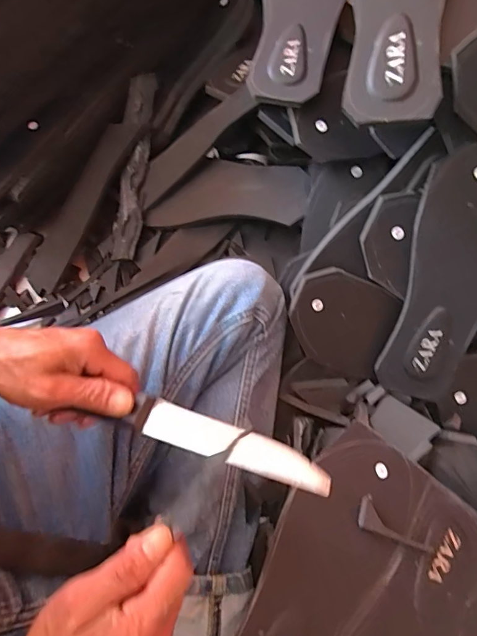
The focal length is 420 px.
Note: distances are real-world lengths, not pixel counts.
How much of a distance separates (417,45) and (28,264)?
0.526m

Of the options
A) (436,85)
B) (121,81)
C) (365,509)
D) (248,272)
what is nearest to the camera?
(436,85)

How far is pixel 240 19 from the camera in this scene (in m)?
0.544

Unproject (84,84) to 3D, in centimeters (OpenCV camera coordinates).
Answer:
(-20.1, -30.6, 54.1)

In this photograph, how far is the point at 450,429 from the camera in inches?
17.73

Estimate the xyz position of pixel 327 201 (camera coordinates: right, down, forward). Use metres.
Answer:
(0.103, -0.135, 0.472)

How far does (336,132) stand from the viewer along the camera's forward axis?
0.438 m

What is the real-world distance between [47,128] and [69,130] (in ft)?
0.085

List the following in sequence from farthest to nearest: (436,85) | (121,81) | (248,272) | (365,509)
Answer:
(121,81) → (248,272) → (365,509) → (436,85)

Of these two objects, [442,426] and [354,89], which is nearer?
[354,89]

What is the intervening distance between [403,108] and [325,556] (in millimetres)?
376

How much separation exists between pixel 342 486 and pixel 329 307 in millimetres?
170

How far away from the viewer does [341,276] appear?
1.395 feet

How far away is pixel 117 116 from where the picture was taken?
57.1cm

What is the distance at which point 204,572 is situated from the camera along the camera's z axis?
0.421 m

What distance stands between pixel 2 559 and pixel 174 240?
36.7 centimetres

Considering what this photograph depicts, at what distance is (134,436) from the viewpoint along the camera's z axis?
40.0cm

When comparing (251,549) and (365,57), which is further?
(251,549)

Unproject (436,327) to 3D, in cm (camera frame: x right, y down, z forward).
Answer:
(20.3, 0.9, 42.1)

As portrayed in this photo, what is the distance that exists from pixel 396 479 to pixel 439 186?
278 millimetres

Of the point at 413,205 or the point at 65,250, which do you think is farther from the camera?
the point at 65,250

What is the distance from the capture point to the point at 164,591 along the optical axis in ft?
0.853

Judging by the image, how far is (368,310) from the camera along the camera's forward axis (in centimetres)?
43.7
